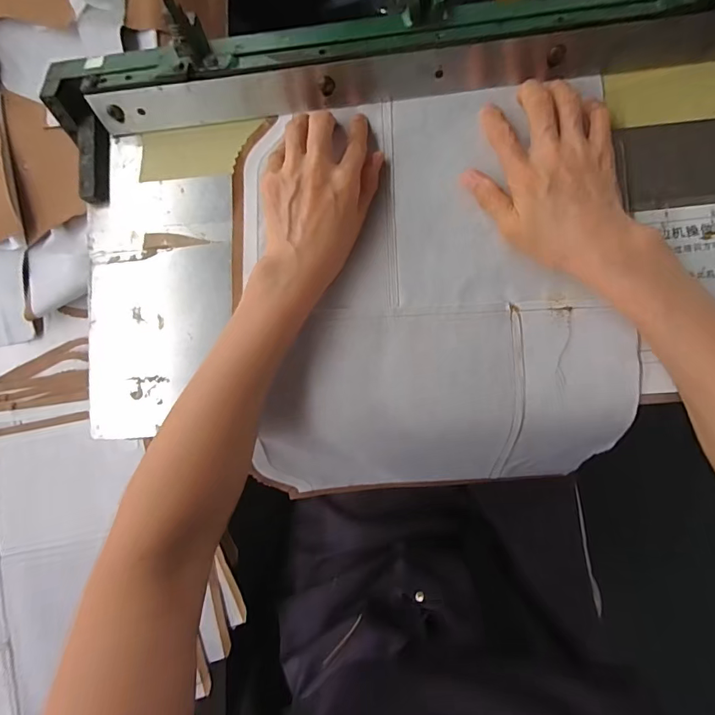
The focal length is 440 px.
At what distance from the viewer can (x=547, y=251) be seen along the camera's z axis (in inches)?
12.99

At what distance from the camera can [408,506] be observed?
0.528 meters

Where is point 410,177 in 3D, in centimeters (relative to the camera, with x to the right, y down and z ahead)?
(4.4, -15.0, 36.6)

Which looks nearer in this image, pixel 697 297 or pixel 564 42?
pixel 697 297

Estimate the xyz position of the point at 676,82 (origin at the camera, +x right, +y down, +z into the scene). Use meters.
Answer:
(0.270, -0.234, 0.372)

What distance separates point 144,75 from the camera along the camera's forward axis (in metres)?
0.358

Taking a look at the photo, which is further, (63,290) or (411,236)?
(63,290)

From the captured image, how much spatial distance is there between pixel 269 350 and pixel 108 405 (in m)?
0.163

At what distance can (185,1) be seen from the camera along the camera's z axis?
1.785 feet

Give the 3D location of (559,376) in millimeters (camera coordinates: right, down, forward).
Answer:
(156, 15, 339)

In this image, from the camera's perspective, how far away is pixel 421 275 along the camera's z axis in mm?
353

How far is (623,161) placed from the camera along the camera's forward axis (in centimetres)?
35.0

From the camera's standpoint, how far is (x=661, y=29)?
322 mm

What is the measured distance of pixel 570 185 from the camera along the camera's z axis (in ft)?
1.040

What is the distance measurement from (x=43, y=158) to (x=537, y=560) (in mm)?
746

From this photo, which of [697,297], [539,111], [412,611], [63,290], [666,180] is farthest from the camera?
[63,290]

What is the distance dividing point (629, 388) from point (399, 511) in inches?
11.66

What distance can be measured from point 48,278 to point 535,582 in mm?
643

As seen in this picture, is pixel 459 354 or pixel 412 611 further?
pixel 412 611

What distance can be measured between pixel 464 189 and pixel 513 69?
0.386 feet

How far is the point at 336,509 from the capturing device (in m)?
0.539

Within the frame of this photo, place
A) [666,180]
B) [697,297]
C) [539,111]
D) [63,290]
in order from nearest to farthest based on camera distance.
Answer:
[697,297]
[539,111]
[666,180]
[63,290]

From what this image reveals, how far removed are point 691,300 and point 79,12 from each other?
672mm
